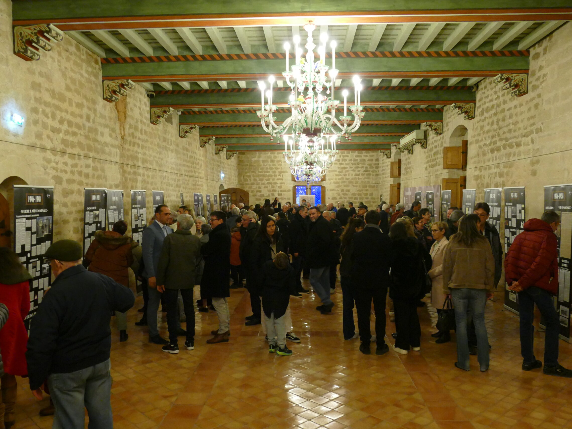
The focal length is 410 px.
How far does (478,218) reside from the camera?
3.91 meters

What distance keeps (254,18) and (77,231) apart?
12.8 feet

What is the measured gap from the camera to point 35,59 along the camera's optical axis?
4.97 m

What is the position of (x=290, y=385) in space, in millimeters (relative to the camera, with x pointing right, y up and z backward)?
(41, -1555, -3734)

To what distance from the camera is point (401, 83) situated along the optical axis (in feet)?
28.6

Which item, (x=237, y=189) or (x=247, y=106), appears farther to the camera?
(x=237, y=189)

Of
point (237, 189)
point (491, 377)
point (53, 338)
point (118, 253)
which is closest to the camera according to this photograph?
point (53, 338)

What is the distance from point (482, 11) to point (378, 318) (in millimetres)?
3448

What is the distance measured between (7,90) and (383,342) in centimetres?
500

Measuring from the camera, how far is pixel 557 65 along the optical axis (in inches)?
227

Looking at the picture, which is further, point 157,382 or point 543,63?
point 543,63

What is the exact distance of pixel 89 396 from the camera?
2319 millimetres

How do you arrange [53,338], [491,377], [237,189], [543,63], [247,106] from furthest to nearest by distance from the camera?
[237,189] → [247,106] → [543,63] → [491,377] → [53,338]

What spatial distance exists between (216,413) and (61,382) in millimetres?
1418

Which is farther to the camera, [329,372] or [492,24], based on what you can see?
[492,24]

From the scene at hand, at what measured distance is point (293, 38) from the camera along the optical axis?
482 cm

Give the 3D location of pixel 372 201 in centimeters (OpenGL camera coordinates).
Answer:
(427, 65, -2025)

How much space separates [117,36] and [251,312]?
14.9 ft

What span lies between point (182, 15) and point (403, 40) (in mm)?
3255

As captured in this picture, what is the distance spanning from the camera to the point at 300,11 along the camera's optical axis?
4.29 m

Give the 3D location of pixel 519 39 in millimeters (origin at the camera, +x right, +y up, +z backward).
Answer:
(3635, 2714, -6310)

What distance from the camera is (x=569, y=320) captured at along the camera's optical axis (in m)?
4.79

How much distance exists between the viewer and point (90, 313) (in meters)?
2.23
